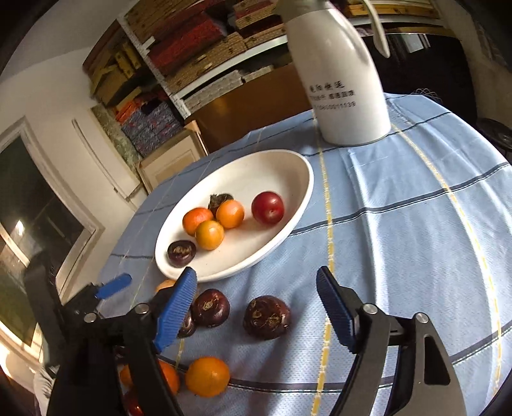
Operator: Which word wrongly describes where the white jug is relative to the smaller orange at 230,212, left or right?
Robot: left
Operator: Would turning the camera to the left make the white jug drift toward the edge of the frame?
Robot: yes
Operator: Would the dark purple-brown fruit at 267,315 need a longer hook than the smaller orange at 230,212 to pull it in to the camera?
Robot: no
